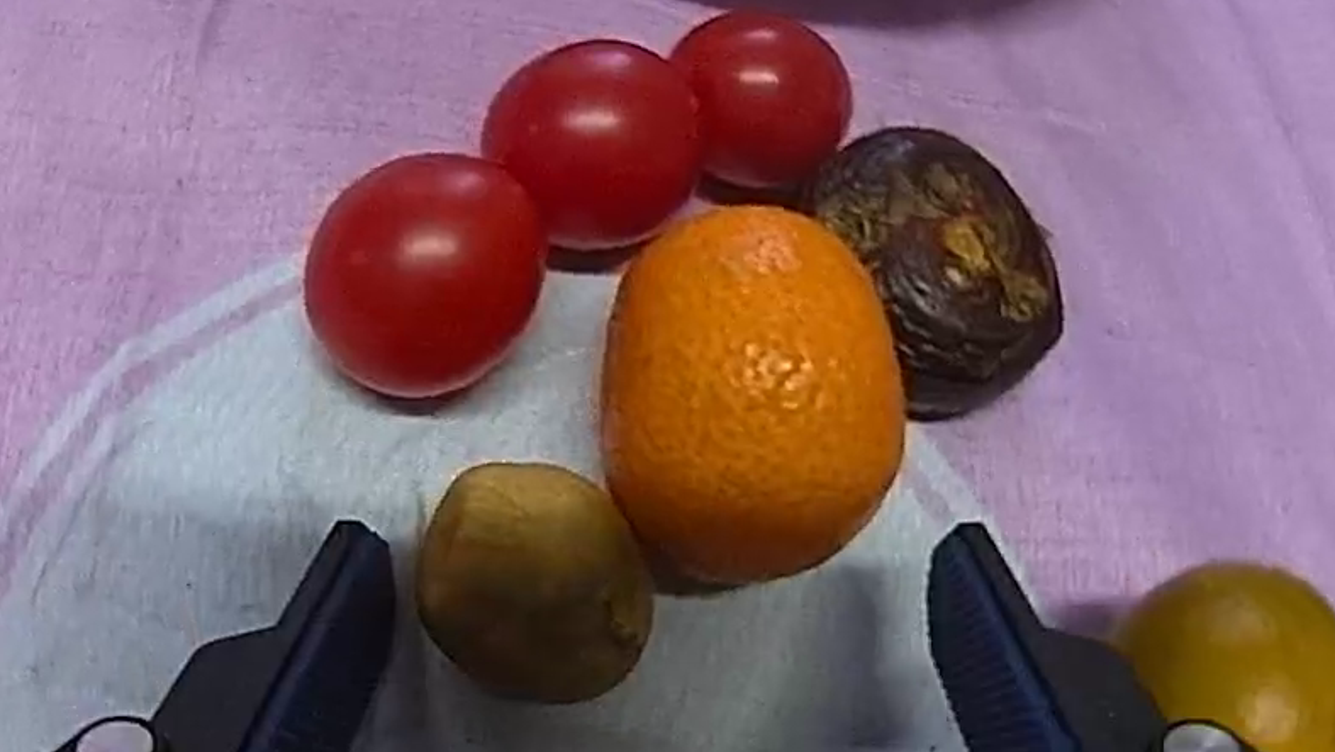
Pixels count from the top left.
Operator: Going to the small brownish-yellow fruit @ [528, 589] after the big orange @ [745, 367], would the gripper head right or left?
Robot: left
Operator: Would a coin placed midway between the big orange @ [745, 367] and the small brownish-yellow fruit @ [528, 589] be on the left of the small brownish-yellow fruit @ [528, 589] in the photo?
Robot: no
